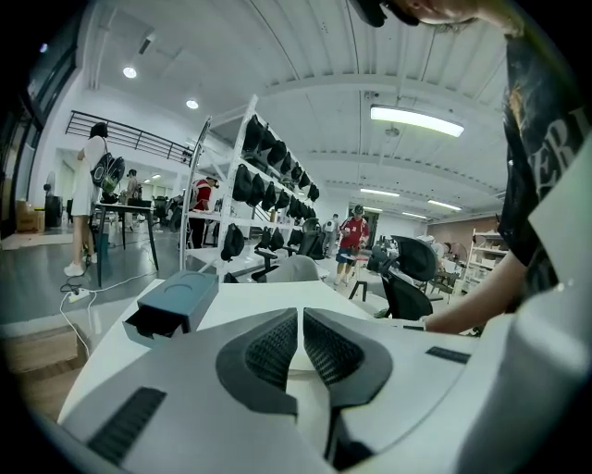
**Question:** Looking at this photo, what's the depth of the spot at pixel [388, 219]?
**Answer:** 4.782m

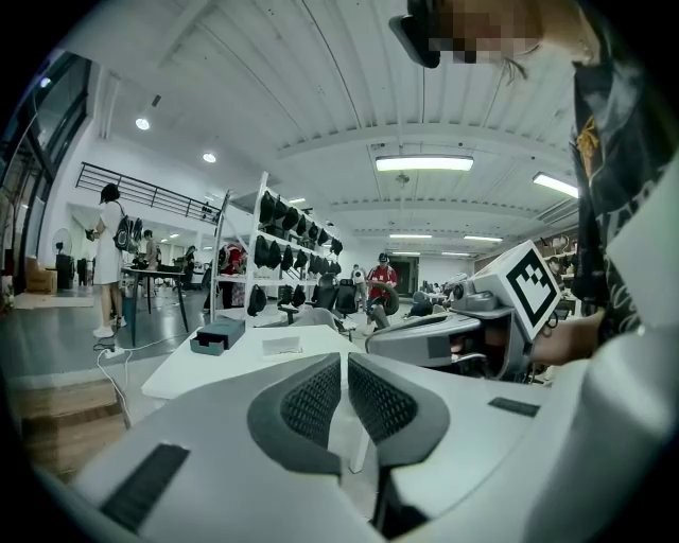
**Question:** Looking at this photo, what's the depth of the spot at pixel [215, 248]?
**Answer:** 1.372m

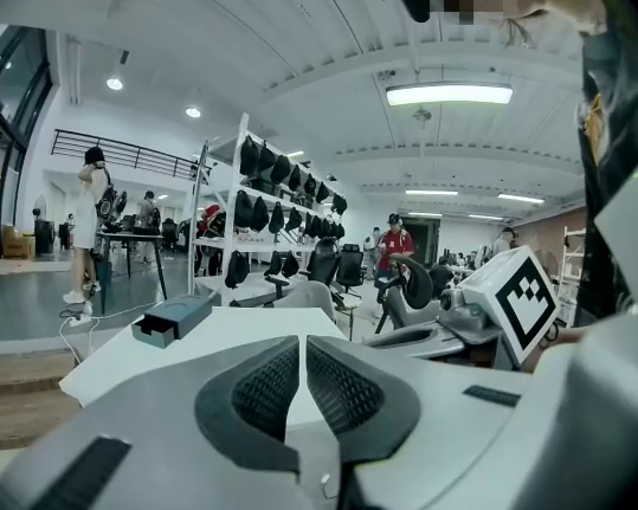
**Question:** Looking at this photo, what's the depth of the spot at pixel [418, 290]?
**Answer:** 0.538m

